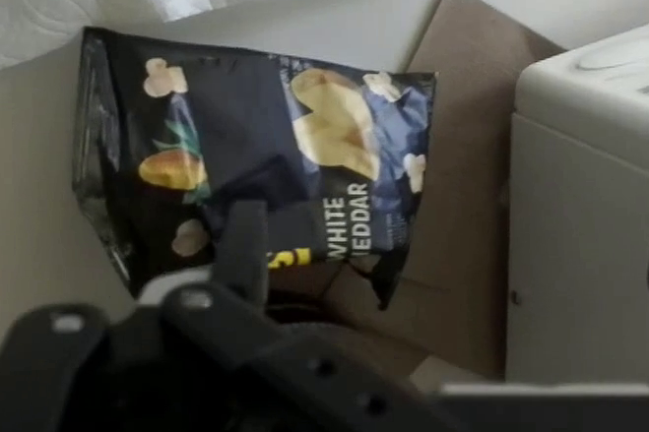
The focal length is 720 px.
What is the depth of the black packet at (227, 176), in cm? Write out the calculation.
Actual size ≈ 15.5 cm
Edge pixels: (75, 155), (418, 203)
Size in pixels = √((418 - 75)² + (203 - 155)²) = 346 px
Distance = focal length × actual size / size in pixels = 720 × 15.5 / 346 = 32.3 cm
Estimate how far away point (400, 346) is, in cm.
44.4
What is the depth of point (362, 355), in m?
0.43
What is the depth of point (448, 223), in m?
0.43
